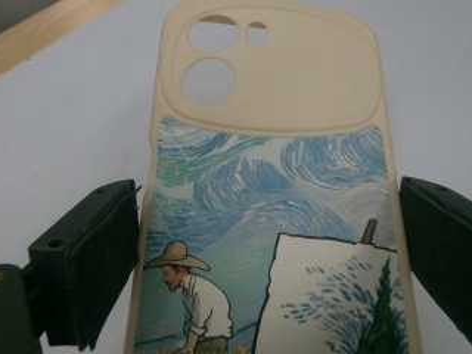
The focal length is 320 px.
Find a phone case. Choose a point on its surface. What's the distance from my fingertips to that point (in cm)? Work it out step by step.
Where the fingertips would meet: at (261, 197), depth: about 11.4 cm
Phone case: at (273, 275), depth: about 7.6 cm
Forward = object depth - fingertip depth = 7.6 - 11.4 = -3.8 cm
Right of the fingertips: about 0.0 cm
Down from the fingertips: about 1.6 cm
Total distance = sqrt(forward^2 + right^2 + down^2) = sqrt((-3.8)^2 + 0.0^2 + 1.6^2) = 4.1 cm
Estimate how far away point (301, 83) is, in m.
0.094
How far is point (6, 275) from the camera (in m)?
0.061
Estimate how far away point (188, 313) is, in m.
0.076
